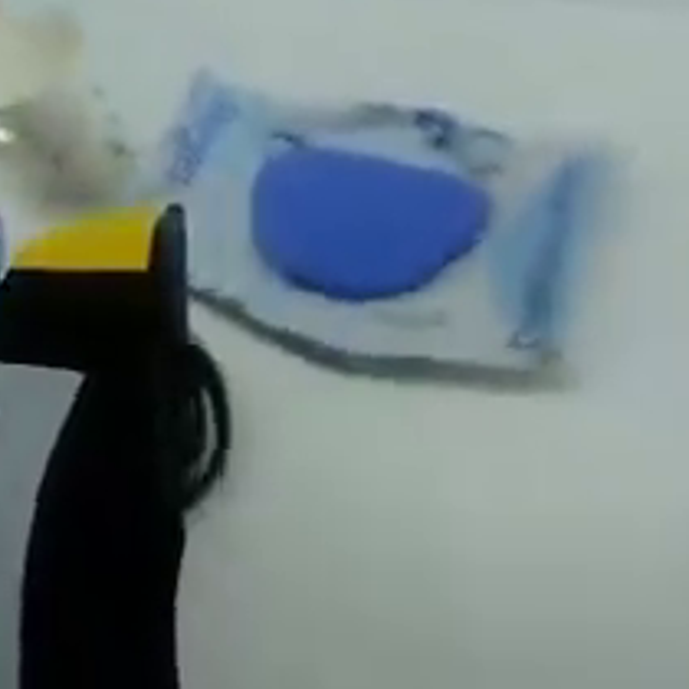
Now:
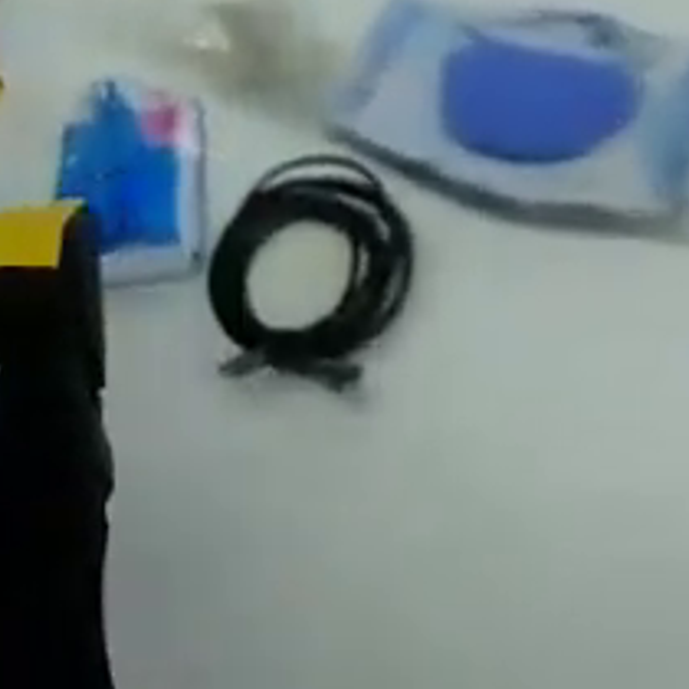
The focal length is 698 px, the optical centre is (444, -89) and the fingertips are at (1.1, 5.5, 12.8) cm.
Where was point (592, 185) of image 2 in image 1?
[435, 327]
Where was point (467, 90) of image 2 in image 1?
[285, 209]
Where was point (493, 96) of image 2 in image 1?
[316, 216]
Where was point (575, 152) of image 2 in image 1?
[414, 285]
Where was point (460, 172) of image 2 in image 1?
[279, 314]
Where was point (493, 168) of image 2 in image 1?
[318, 309]
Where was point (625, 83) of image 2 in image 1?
[469, 197]
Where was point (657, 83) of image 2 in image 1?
[507, 197]
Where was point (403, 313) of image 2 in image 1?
[223, 473]
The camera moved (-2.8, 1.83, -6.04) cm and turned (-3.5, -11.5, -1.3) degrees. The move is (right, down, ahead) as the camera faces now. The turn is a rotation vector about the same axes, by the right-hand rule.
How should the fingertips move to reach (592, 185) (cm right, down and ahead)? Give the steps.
In image 1: (435, 327)
Lens distortion: too large to triangulate
Depth by eye ~ 29.5 cm
Right of the camera ~ 6.7 cm
Down from the camera ~ 12.5 cm
Offset = (right, down, depth) - fingertips = (6.7, 12.5, 29.5) - (1.1, 5.5, 12.8) = (5.6, 7.0, 16.7) cm
Is that point where the fingertips would close? no
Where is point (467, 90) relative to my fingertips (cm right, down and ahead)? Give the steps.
In image 1: (285, 209)
Lens distortion: too large to triangulate
Depth by eye ~ 36.3 cm
Right of the camera ~ 1.2 cm
Down from the camera ~ 9.6 cm
Offset = (right, down, depth) - fingertips = (1.2, 9.6, 36.3) - (1.1, 5.5, 12.8) = (0.1, 4.1, 23.5) cm
Is that point where the fingertips would close? no
